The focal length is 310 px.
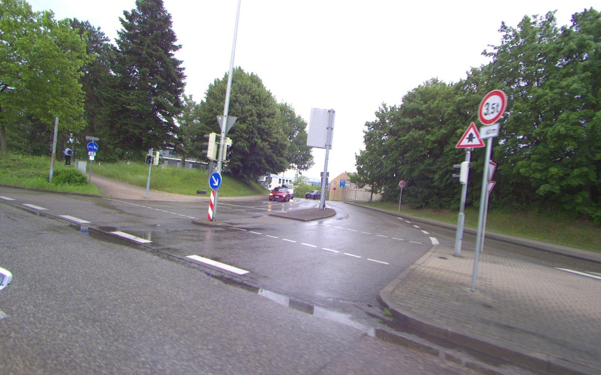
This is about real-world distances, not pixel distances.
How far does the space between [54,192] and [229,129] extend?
13.4 meters

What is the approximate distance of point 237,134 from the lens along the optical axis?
34.9 meters

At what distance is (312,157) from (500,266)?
5672 cm

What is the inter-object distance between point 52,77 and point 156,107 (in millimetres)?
16819

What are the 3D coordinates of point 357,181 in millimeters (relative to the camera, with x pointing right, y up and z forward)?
(9033, 2240, 49777)

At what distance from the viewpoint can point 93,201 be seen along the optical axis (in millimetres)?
15137

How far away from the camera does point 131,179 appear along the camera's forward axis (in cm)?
2676

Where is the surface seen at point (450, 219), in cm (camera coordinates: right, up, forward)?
(1331, -204, 2765)

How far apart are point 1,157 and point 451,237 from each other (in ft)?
96.6

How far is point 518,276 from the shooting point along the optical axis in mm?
7512

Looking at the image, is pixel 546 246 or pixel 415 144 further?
pixel 415 144

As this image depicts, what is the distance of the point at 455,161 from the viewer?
2618 centimetres

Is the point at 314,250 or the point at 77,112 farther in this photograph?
the point at 77,112

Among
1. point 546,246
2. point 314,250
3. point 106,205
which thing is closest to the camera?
point 314,250

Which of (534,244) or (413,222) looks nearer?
(534,244)

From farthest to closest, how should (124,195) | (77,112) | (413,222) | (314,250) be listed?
(77,112), (413,222), (124,195), (314,250)

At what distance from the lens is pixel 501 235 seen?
62.5ft

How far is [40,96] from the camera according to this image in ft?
74.6

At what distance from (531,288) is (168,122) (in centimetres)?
3586

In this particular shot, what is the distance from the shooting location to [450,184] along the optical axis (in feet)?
99.8

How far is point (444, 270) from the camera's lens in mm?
7149

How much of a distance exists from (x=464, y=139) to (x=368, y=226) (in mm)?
7402

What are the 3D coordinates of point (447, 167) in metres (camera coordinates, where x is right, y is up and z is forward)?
(12.82, 2.39, 27.13)
